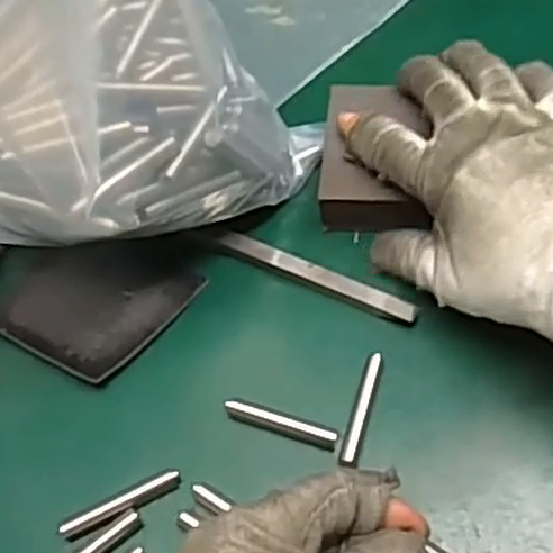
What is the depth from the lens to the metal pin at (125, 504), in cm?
32.5
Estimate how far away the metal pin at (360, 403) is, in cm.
34.2
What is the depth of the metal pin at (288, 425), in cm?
34.1
